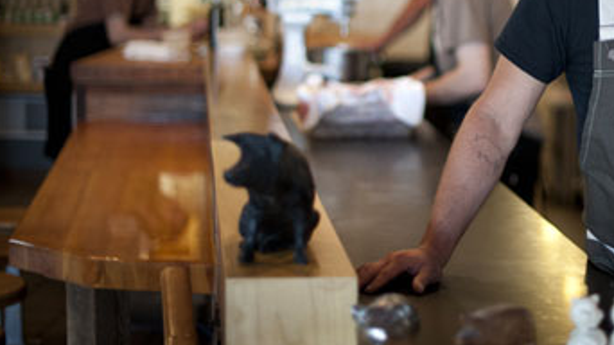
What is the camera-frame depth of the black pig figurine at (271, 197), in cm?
177.2
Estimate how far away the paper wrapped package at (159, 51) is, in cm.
548.4
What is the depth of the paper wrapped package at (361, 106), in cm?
377.5
